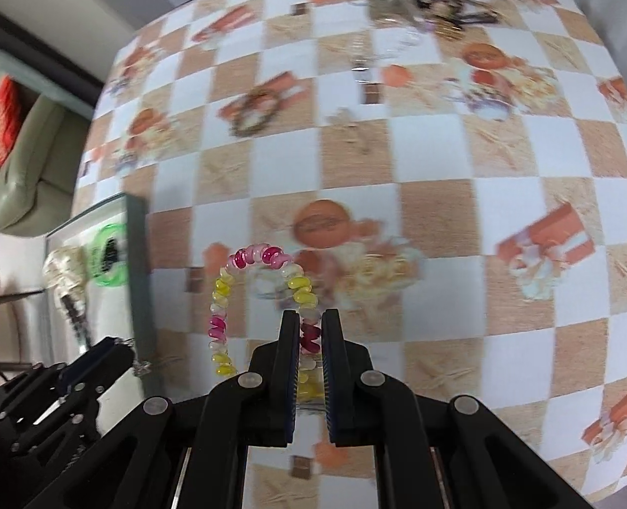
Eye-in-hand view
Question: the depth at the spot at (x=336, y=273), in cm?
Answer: about 24.9 centimeters

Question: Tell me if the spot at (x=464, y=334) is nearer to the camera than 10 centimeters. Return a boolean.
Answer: false

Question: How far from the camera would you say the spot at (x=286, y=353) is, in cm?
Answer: about 9.3 centimeters

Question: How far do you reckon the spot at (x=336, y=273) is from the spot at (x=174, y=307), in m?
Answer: about 0.171 meters

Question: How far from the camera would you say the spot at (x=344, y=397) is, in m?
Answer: about 0.072 meters

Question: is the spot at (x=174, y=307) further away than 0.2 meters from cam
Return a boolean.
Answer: true

